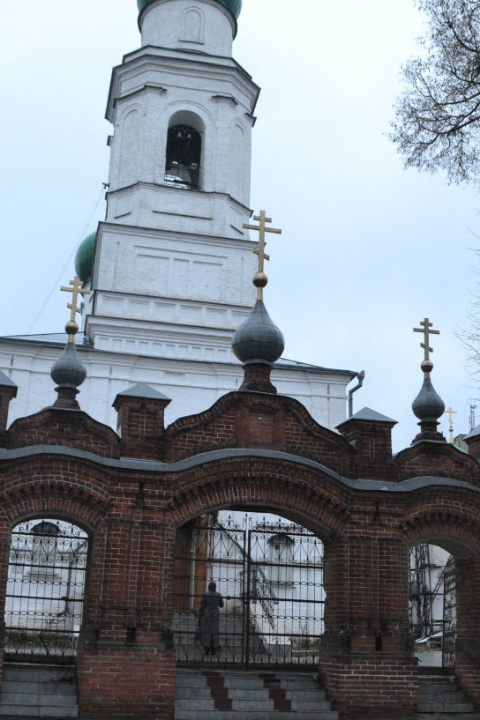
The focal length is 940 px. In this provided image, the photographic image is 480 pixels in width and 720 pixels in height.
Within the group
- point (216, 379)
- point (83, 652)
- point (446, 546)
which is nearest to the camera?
point (83, 652)

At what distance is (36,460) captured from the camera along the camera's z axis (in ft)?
39.3

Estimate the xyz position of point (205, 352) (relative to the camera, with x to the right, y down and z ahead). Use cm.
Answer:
(-90, -18, 2440)

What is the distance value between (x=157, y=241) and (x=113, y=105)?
4.67 metres

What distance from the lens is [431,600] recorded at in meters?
18.0

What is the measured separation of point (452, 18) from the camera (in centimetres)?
1301

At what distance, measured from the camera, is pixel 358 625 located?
41.4ft

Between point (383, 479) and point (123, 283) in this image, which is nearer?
point (383, 479)

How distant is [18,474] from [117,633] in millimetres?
2363

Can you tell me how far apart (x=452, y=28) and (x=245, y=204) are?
14.0 meters

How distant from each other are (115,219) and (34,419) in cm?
1412

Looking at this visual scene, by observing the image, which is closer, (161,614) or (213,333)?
(161,614)

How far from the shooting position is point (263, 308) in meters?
14.1

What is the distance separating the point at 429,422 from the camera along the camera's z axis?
1442cm

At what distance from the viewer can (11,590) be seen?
58.8 feet

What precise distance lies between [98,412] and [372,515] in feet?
35.7

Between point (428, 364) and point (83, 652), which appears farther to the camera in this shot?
point (428, 364)

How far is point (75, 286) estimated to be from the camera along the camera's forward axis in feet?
49.2

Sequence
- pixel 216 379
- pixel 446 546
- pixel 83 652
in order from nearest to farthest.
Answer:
pixel 83 652
pixel 446 546
pixel 216 379

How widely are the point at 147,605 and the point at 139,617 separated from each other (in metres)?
0.18

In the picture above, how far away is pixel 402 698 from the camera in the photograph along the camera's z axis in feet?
41.0

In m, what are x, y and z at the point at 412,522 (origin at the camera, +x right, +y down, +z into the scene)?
(2.41, 2.27, 13.23)

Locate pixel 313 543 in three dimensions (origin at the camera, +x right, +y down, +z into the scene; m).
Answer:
(1.22, 3.04, 15.60)
